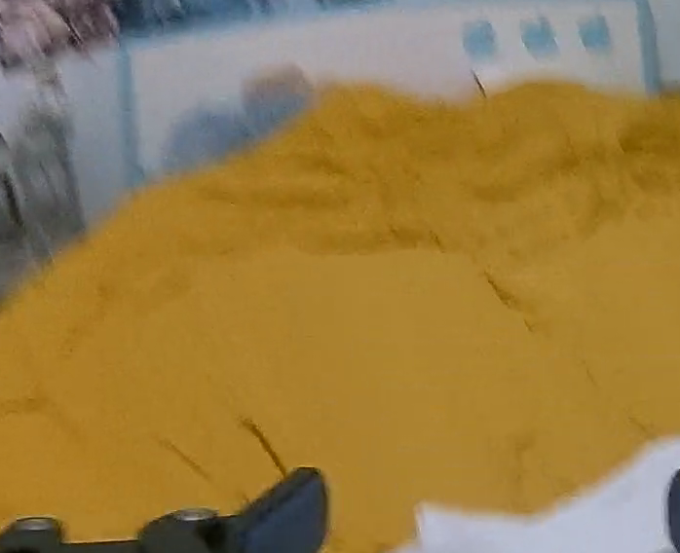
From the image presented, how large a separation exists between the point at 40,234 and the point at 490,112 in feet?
4.254

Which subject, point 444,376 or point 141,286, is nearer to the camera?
point 444,376

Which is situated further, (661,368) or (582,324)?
(582,324)

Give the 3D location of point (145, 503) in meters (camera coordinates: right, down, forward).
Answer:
(-0.162, 0.178, 0.559)

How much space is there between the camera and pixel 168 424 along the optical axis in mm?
688

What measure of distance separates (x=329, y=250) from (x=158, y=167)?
2.011 feet

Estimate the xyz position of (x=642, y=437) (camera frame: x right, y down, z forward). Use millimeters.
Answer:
(240, 130, 543)

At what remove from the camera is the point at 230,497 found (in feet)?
1.839

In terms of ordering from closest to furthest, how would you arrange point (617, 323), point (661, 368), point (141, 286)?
1. point (661, 368)
2. point (617, 323)
3. point (141, 286)

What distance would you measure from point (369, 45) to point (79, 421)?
1.583m

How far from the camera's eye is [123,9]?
2.060 m

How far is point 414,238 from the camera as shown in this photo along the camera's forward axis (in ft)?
3.991

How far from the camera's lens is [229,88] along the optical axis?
2079mm

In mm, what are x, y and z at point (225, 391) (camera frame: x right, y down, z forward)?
(-120, 116, 746)

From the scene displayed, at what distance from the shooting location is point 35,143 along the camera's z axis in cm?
196.2

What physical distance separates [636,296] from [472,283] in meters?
0.223

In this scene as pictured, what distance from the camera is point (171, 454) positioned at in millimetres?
632

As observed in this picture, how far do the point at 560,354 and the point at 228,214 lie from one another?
0.822 metres

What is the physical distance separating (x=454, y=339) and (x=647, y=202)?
0.606 m

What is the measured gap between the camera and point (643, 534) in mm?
421

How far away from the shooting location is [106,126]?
2162 millimetres

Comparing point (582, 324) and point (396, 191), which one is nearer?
point (582, 324)

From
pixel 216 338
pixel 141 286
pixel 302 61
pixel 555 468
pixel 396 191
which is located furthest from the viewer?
pixel 302 61
